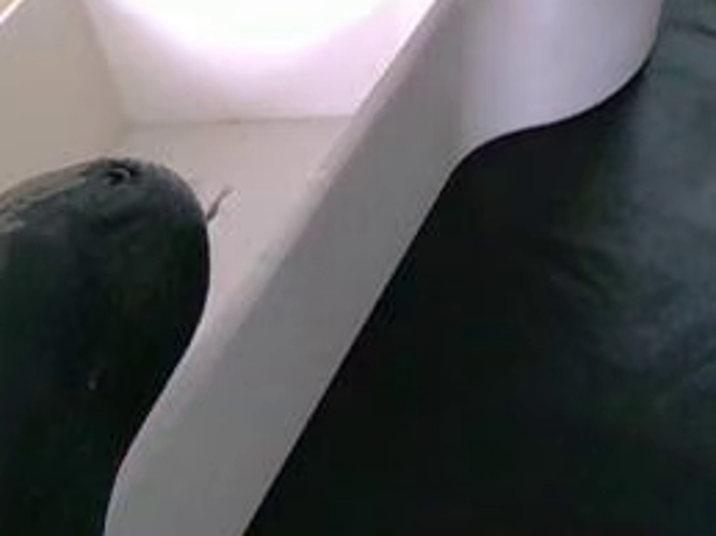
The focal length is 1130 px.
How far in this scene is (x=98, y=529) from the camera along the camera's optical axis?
0.078m

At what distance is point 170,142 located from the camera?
0.169 meters

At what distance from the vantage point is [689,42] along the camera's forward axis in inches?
7.35

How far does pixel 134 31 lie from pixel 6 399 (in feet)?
0.336

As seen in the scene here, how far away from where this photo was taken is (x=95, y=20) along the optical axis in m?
0.158

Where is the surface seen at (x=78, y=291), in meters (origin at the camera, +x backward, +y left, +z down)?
(-0.076, 0.019, 0.001)

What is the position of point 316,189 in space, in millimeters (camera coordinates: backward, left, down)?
(-132, 5, -9)

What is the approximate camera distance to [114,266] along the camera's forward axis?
8.1 centimetres

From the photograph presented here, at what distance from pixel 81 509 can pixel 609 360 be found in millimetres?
93

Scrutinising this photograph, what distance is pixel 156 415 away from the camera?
0.351 feet

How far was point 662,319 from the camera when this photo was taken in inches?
6.12

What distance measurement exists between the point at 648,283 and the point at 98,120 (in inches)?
3.26

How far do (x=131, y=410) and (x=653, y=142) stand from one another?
115 millimetres

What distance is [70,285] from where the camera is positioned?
76mm

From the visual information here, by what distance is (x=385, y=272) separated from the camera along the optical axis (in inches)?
6.36

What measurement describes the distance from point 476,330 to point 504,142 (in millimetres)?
36

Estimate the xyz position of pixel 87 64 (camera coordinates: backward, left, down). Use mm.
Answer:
(-160, 39, -29)

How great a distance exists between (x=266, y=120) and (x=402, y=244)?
0.092 ft
